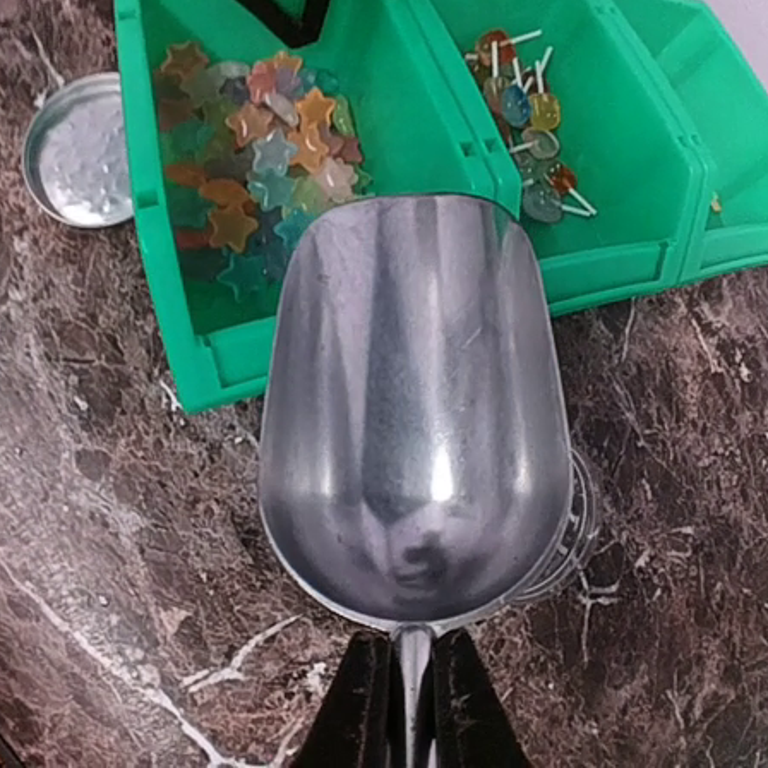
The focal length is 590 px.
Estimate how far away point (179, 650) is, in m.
0.251
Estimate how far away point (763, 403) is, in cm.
40.0
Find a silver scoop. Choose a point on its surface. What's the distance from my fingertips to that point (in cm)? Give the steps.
Where the fingertips would meet: at (409, 655), depth ≈ 9.4 cm
Silver scoop: at (417, 463), depth ≈ 9.7 cm
Forward = object depth − fingertip depth = 9.7 − 9.4 = 0.3 cm
Right of the fingertips ≈ 0.1 cm
Down from the fingertips ≈ -3.4 cm
Total distance = √(forward² + right² + down²) = √(0.3² + 0.1² + (-3.4)²) = 3.4 cm
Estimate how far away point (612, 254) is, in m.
0.254
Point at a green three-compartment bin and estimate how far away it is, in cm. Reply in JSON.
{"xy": [672, 126], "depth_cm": 24.8}
